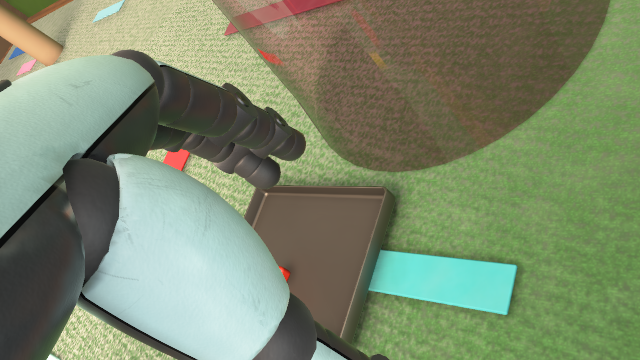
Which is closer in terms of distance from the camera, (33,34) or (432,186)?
(432,186)

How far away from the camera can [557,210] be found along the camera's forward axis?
0.524 metres

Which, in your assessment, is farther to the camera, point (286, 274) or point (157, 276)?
point (286, 274)

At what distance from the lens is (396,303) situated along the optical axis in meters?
0.587

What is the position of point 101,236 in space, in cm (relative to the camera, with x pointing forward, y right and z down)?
(7.3, -3.0, 0.8)

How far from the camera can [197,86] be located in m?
0.131

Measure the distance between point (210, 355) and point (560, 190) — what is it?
1.691 ft

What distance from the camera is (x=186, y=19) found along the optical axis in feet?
4.550

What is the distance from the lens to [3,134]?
7.0 cm

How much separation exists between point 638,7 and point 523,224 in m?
0.269

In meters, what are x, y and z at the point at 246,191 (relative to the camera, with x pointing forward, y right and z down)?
(0.861, -0.117, 0.018)

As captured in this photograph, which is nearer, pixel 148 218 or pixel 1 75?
pixel 148 218

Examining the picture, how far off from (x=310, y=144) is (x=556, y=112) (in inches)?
14.15

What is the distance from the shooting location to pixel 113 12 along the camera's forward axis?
1.826 meters

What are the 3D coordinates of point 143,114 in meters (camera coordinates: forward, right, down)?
(0.098, -0.032, -0.012)

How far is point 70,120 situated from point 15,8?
4.090 meters

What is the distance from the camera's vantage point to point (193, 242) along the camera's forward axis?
0.078m

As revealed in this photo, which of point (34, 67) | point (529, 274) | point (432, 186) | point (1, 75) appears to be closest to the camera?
point (529, 274)

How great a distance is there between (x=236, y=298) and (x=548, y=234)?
1.625ft

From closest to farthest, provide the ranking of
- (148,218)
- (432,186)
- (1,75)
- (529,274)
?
(148,218)
(529,274)
(432,186)
(1,75)

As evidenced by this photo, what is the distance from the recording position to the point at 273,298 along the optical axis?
0.088m

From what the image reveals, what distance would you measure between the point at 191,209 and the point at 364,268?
0.536m

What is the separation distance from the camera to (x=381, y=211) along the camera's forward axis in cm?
62.5
